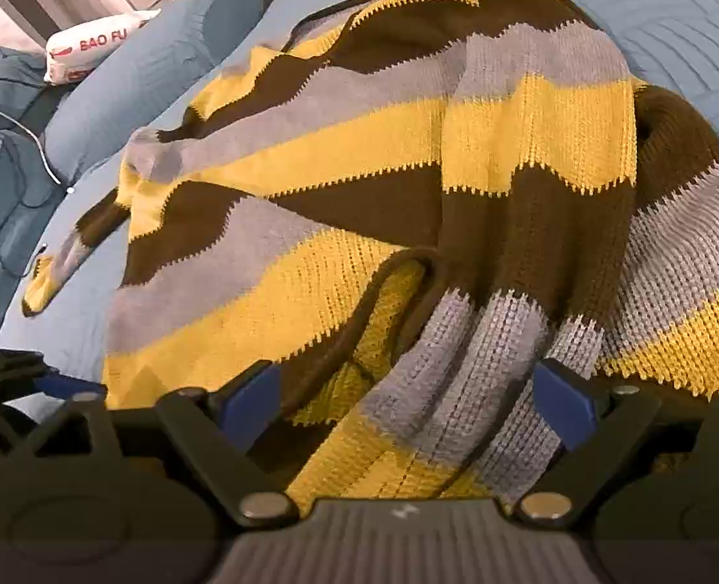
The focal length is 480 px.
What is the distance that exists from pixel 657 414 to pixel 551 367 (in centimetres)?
3.8

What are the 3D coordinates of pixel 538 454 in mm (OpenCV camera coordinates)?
(51, 48, 128)

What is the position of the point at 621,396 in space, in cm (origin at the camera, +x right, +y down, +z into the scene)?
(5.3, 2.2, 8.7)

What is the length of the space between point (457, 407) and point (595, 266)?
6.7cm

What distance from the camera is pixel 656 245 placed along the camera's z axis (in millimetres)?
149

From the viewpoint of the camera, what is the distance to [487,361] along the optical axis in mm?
151

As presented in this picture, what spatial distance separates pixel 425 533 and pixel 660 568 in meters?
0.029

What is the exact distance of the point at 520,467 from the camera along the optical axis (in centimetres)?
13.0

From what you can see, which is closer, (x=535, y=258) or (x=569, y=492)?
(x=569, y=492)

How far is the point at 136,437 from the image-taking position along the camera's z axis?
82mm

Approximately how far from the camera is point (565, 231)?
0.160 m

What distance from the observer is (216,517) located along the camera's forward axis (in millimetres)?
57

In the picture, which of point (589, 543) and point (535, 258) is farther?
point (535, 258)

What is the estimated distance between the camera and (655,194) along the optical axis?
6.30 inches

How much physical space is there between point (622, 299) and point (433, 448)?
0.082 metres

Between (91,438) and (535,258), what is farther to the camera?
(535,258)

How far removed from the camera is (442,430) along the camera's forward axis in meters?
0.149

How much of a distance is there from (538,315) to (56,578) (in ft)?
0.486

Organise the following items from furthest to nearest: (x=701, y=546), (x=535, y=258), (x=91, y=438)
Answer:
1. (x=535, y=258)
2. (x=91, y=438)
3. (x=701, y=546)

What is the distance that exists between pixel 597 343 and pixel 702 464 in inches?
3.47

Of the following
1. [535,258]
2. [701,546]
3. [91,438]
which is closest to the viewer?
[701,546]

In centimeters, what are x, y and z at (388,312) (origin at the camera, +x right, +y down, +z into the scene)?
(1.1, 0.8, 19.0)

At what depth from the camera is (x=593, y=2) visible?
0.912 feet
